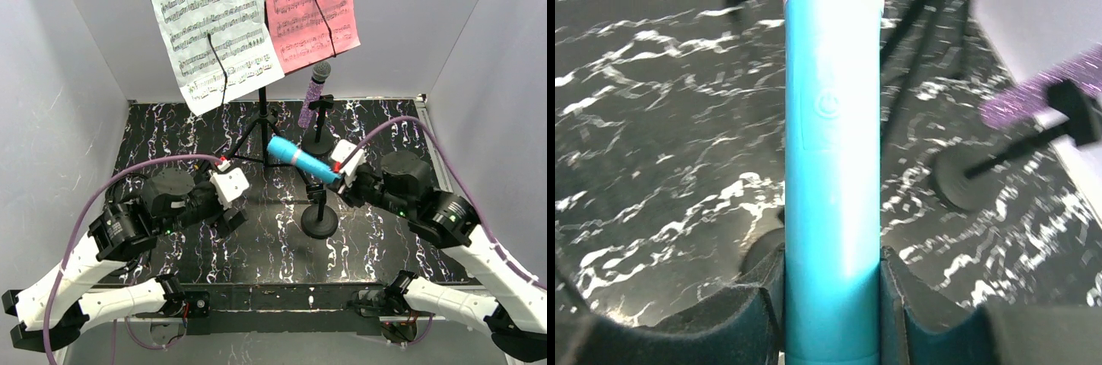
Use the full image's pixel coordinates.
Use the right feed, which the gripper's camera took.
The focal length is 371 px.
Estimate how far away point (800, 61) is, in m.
0.118
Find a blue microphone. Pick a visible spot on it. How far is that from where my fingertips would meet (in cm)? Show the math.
Where the fingertips would meet: at (835, 252), depth ≈ 14.9 cm
Blue microphone: at (832, 153), depth ≈ 11.4 cm
Ahead = object depth − fingertip depth = 11.4 − 14.9 = -3.5 cm
Right of the fingertips ≈ 0.1 cm
Down from the fingertips ≈ -3.4 cm
Total distance = √(ahead² + right² + down²) = √((-3.5)² + 0.1² + (-3.4)²) = 4.9 cm
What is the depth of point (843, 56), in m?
0.116
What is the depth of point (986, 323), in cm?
3.7
